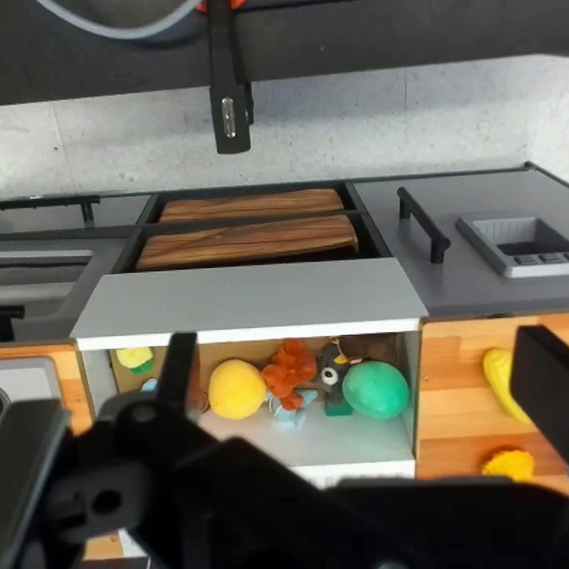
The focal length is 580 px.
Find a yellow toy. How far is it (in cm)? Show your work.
Location: (235, 380)
Edge pixels: (231, 419), (243, 361)
Size in the image = sqrt((243 - 231)**2 + (419 - 361)**2) = 59 px
Actual size ~ 7.1 cm
Depth = focal length * actual size / size in the image = 580 * 7.1 / 59 = 69.8 cm
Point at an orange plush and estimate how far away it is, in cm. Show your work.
Location: (292, 370)
Edge pixels: (275, 396), (309, 350)
Size in the image = sqrt((309 - 275)**2 + (396 - 350)**2) = 57 px
Actual size ~ 6.9 cm
Depth = focal length * actual size / size in the image = 580 * 6.9 / 57 = 70.2 cm
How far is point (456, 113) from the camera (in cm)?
105.2
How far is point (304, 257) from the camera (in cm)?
79.4
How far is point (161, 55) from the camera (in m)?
0.330
